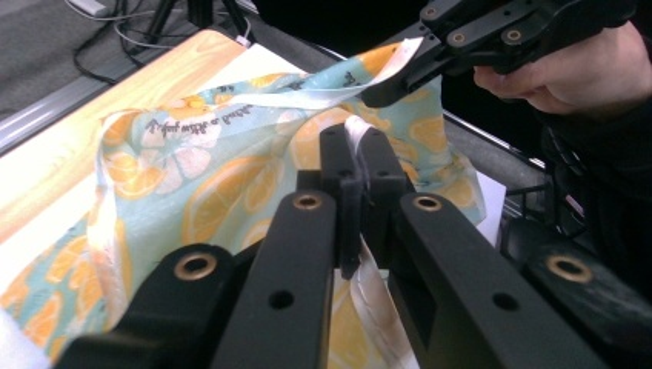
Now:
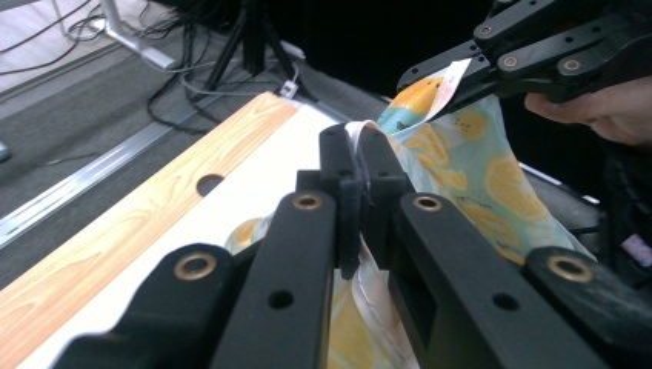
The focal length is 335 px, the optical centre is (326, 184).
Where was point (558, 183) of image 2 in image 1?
[508, 147]
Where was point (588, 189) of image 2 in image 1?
[532, 153]
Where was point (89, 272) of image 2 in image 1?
out of view
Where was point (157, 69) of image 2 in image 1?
[85, 16]
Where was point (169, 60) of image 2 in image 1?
[99, 6]
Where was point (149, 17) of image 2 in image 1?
out of view
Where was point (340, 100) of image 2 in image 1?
[296, 59]
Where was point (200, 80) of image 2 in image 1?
[138, 31]
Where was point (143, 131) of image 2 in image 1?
[70, 86]
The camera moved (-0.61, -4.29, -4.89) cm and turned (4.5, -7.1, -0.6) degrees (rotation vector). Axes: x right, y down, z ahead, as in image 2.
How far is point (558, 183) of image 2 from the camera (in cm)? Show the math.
In image 1: (508, 147)
Lens distortion: small
With the camera's turn undone = (508, 147) rotated by (-4.5, 7.1, 0.6) degrees = (565, 174)
Parallax in y = 174 - 183 = -9 px, too small to triangulate
Depth ≈ 155.3 cm
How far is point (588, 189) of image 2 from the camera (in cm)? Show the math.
In image 1: (532, 153)
Lens distortion: small
With the camera's turn undone = (532, 153) rotated by (-4.5, 7.1, 0.6) degrees = (593, 180)
Parallax in y = 180 - 189 = -9 px, too small to triangulate
Depth ≈ 149.2 cm
